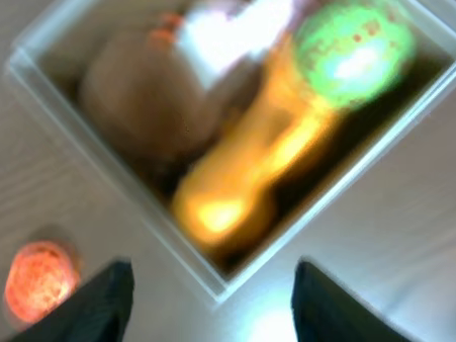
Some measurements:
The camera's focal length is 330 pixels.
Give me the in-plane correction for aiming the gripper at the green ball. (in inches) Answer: Correction is 3.1in right and 2.1in up.
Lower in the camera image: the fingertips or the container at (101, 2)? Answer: The fingertips are lower in the camera image.
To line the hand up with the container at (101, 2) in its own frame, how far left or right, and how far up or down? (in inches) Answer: Shift 2.7in left and 2.8in up.
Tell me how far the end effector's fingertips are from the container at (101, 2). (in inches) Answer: 7.6in away.
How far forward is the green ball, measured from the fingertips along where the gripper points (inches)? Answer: 4.5in.
